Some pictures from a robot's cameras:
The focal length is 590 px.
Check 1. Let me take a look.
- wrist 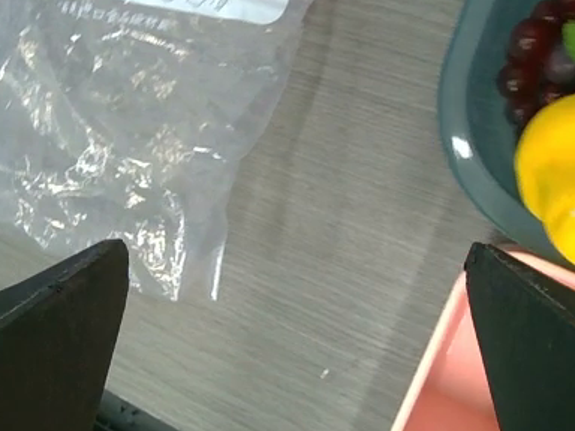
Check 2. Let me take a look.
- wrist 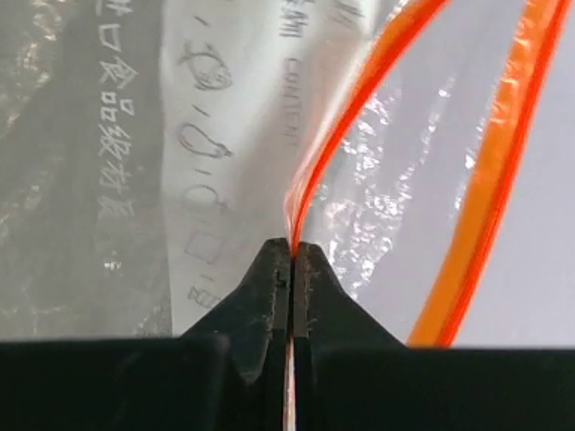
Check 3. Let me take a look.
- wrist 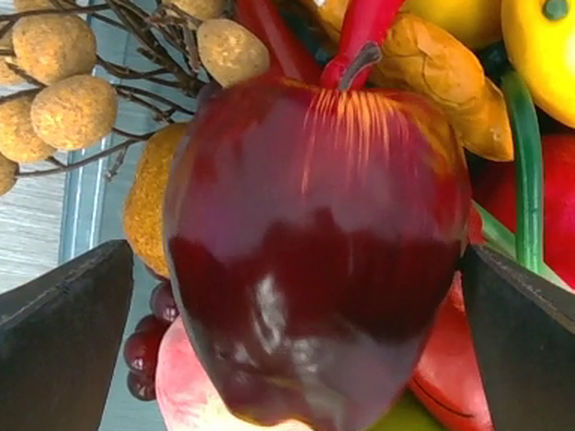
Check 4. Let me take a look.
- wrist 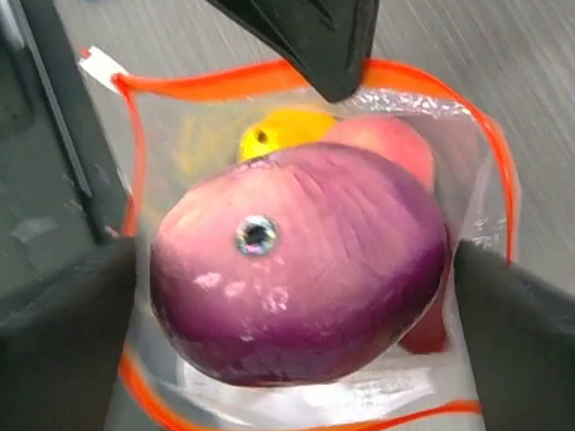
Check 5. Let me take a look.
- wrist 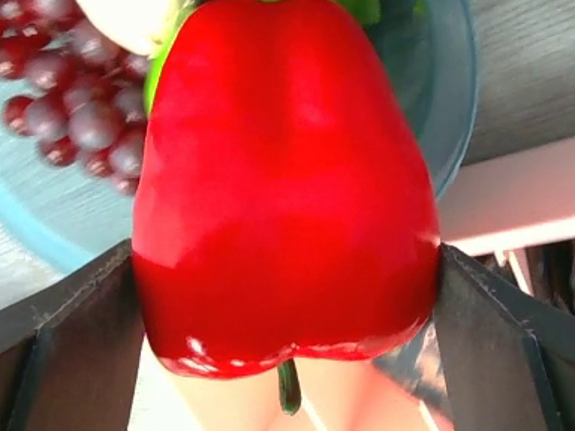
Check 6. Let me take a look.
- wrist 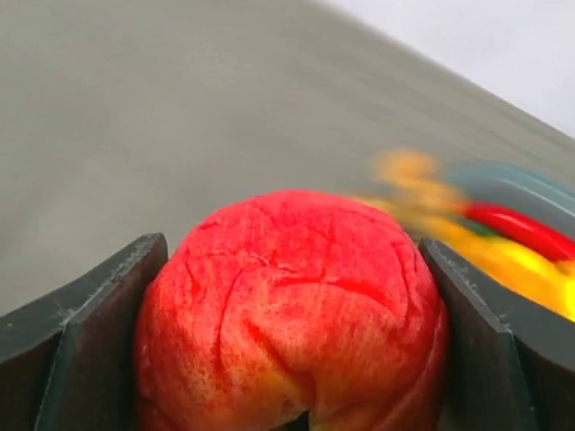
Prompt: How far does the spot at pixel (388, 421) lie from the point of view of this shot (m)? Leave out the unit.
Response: 0.105

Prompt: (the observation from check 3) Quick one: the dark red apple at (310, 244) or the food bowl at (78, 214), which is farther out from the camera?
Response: food bowl

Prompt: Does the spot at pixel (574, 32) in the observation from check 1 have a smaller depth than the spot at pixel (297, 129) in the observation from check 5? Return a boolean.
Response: false

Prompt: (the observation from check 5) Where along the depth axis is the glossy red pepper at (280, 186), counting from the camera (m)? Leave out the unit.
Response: 0.121

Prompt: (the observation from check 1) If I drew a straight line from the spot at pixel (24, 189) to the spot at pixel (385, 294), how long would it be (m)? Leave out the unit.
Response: 0.237

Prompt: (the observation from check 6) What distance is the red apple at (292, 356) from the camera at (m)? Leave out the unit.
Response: 0.097

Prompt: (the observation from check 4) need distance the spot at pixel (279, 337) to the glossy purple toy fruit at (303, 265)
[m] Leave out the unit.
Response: 0.016

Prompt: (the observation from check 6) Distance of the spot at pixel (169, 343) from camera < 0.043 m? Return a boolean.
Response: false

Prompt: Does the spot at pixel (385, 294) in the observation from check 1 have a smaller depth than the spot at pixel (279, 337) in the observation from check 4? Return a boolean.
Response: false

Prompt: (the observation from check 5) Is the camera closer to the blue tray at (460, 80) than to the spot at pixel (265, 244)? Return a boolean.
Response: false

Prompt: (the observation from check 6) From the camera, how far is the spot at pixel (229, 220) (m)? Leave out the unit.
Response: 0.123

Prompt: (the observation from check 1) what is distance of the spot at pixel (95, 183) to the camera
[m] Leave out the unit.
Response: 0.349

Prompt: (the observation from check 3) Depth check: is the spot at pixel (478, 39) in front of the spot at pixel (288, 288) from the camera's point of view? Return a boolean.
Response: false

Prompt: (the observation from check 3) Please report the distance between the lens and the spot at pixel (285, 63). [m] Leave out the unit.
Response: 0.181

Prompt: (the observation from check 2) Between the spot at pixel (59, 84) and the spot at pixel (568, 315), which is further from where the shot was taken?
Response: spot at pixel (568, 315)

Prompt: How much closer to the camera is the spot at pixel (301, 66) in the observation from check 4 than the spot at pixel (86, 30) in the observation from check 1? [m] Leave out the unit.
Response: 0.144

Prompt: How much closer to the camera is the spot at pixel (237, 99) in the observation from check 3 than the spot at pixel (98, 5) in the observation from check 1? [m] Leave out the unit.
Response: 0.221

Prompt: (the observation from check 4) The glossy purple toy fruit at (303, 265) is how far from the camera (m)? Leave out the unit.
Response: 0.126

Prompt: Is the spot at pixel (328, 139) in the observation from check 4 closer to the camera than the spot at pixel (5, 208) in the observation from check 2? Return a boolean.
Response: false

